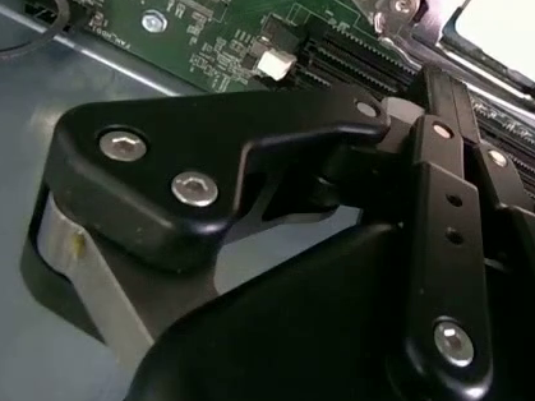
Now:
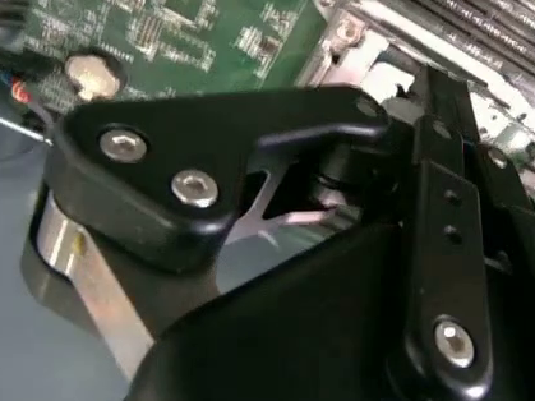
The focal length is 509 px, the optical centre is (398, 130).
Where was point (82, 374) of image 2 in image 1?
[98, 362]
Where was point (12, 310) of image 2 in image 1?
[14, 282]
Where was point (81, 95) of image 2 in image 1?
out of view
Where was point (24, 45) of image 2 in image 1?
out of view
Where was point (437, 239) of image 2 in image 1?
on the gripper
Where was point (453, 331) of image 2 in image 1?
on the gripper
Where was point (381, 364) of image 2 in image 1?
on the gripper
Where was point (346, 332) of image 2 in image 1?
on the gripper
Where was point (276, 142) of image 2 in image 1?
on the gripper
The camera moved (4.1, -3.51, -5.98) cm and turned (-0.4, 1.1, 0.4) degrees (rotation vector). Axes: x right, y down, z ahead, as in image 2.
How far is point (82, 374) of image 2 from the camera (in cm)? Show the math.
Match in image 1: (98, 362)
Lens distortion: too large to triangulate
Depth by eye ≈ 31.3 cm
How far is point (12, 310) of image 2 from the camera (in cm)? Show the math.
Match in image 1: (14, 282)
Lens distortion: too large to triangulate
Depth by eye ≈ 30.5 cm
